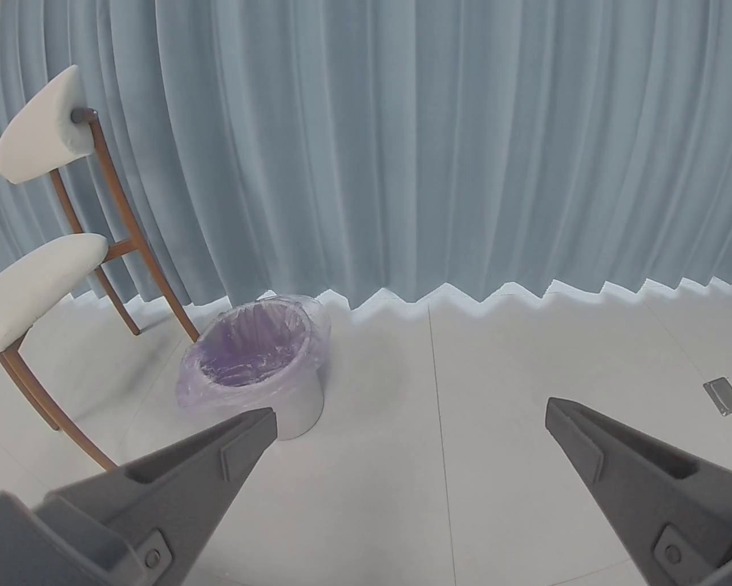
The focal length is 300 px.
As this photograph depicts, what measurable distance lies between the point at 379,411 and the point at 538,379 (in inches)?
15.70

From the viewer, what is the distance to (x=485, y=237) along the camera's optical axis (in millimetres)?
735

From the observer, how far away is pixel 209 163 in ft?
2.327

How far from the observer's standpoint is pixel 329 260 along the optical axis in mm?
918

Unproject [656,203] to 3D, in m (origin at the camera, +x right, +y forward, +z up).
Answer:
(0.863, 0.594, 0.254)

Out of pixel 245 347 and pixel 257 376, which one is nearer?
pixel 257 376

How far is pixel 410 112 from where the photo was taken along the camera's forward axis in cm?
55.7

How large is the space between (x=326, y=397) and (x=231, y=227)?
21.50 inches

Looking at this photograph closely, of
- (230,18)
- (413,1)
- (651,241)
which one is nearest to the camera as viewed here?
(413,1)

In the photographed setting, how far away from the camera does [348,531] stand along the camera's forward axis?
46.2cm

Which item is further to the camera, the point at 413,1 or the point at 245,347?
the point at 245,347

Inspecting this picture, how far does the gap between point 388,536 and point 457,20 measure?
3.485 feet

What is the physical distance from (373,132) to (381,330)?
1.767ft

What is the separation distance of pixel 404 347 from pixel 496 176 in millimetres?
505

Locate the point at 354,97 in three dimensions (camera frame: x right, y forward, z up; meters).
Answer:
(-0.038, 0.592, 0.443)

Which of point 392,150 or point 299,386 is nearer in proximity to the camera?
point 299,386

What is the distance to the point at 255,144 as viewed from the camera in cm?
63.8

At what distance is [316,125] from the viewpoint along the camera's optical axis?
0.643 m

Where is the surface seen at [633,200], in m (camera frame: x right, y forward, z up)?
(0.751, 0.597, 0.252)

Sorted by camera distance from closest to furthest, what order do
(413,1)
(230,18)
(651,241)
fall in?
(413,1) < (230,18) < (651,241)

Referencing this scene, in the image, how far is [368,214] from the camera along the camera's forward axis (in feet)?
2.564

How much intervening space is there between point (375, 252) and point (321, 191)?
0.772 ft

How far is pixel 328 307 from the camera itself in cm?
96.8
